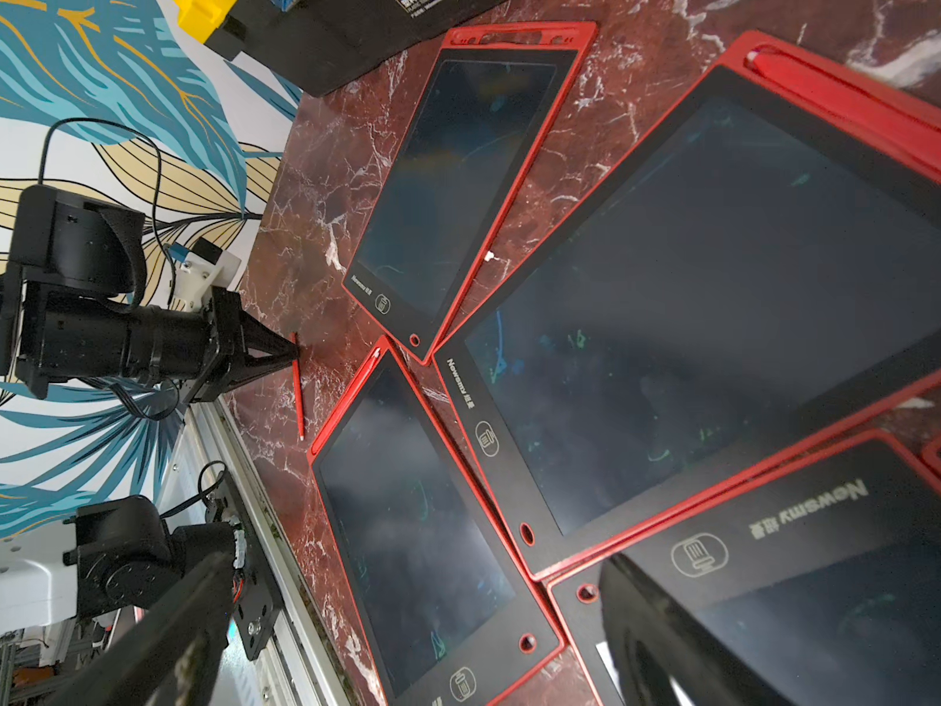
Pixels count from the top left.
Query: Distance from the end of the fingers to the tablet at (753, 292), please.
1) 24.6 inches 2) 6.7 inches 3) 12.8 inches
Result: 2
